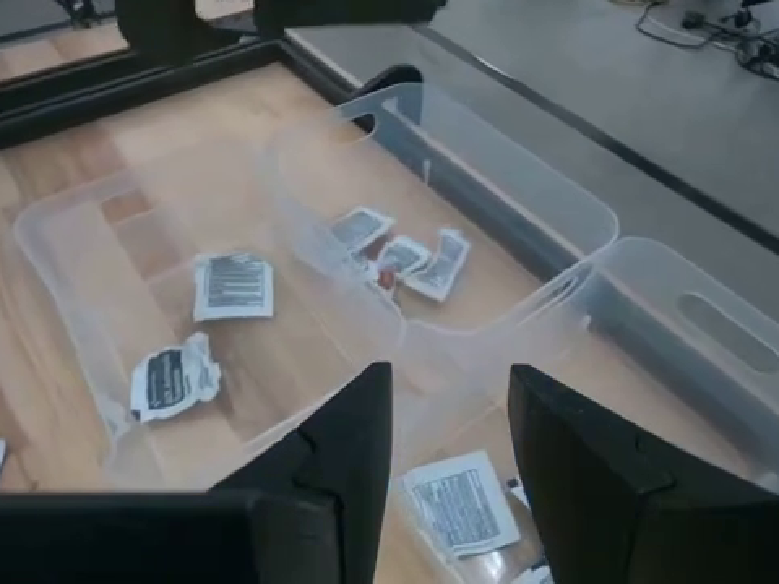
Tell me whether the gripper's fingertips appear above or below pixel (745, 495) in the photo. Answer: above
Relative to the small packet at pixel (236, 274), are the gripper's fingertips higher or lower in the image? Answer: lower
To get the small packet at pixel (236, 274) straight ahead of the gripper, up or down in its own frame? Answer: down
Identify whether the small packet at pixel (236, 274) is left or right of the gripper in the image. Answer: left
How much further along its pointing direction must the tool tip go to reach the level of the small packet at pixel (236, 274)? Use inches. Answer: 9.4 inches
